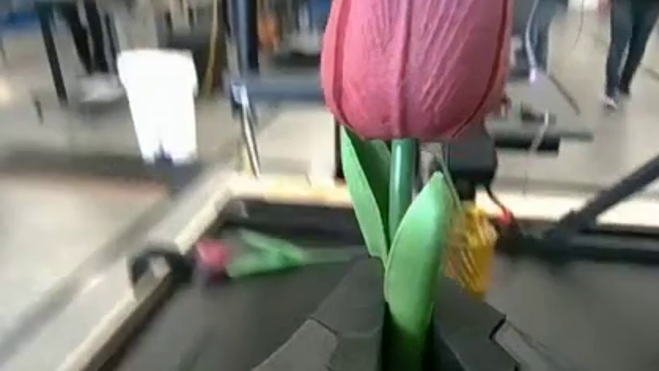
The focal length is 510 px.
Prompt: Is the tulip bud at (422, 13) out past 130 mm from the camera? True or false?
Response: false

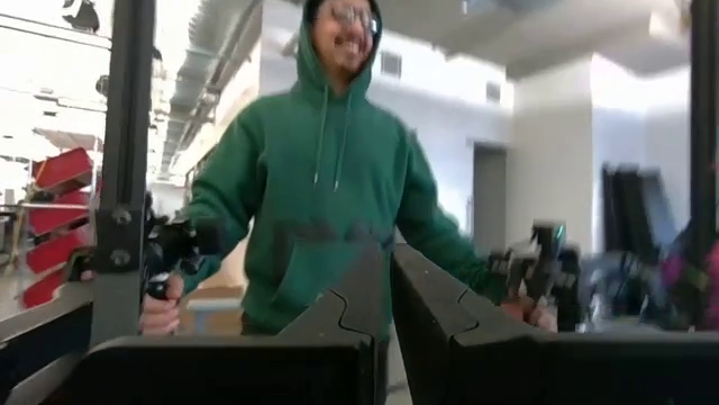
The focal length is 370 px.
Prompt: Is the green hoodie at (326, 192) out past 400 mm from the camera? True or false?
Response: true

